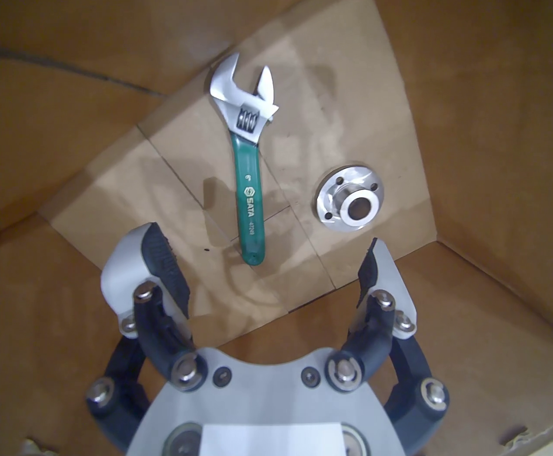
1. For the surface at [459, 167] and the surface at [400, 234], whose distance to the camera is larger?
surface at [400, 234]
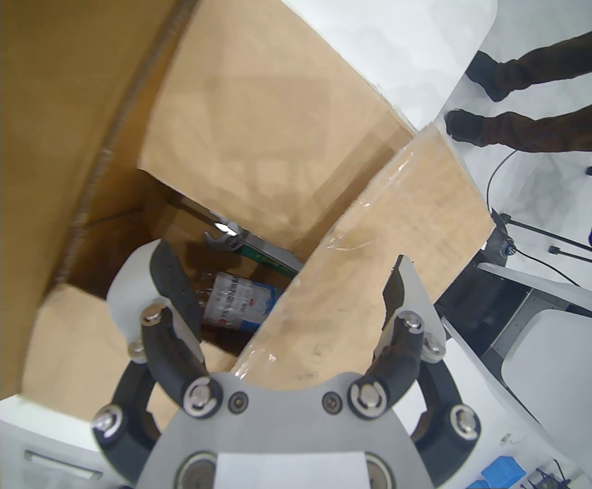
2. For the surface at [156, 243] and the surface at [241, 86], whose distance to the camera is larger?
surface at [241, 86]
